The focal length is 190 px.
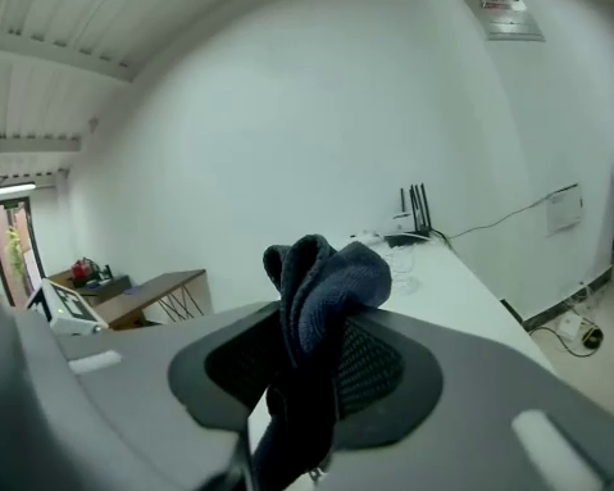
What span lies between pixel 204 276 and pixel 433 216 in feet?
4.998

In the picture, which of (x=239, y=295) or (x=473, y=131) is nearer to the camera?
(x=473, y=131)

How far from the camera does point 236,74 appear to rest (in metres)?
0.833

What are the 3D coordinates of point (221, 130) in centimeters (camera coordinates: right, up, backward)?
(-52.5, 67.1, -97.2)

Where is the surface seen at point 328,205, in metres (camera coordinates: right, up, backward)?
(0.114, 0.206, -0.989)

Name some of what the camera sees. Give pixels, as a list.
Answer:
- dark blue cloth [326, 281]

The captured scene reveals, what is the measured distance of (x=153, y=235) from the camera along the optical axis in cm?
138.0

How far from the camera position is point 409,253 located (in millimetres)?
632

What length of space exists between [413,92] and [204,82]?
49.39 inches

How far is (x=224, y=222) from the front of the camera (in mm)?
1170

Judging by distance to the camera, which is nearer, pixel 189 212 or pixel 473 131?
pixel 473 131

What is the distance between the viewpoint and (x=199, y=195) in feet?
3.783

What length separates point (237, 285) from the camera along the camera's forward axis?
130.7 cm

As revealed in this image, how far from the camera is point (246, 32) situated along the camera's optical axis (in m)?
0.718

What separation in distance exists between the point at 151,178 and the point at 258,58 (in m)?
1.174

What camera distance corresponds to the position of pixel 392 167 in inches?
33.36

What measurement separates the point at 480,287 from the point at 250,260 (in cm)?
113.5

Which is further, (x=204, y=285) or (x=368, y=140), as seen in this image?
(x=204, y=285)
